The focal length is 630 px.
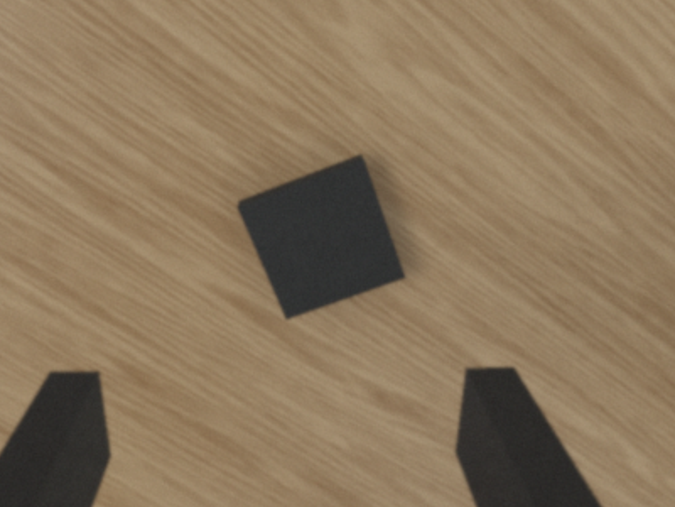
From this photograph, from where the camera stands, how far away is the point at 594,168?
0.24m

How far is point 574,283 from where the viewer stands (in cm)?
25.2

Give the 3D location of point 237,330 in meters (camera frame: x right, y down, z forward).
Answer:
(-0.040, 0.031, 0.249)

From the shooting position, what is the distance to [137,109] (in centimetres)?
21.6

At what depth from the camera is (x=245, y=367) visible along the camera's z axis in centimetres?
25.5

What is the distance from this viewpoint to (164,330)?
0.25 m

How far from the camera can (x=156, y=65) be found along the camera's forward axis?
0.21 meters

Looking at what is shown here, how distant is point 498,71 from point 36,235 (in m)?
0.18

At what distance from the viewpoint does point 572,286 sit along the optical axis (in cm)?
25.2

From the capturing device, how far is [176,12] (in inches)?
8.14

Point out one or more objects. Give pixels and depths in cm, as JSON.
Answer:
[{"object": "tile", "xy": [323, 237], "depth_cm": 22.8}]

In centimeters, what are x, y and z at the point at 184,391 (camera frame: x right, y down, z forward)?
(-6.3, 5.7, 25.7)

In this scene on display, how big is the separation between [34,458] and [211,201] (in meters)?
0.15
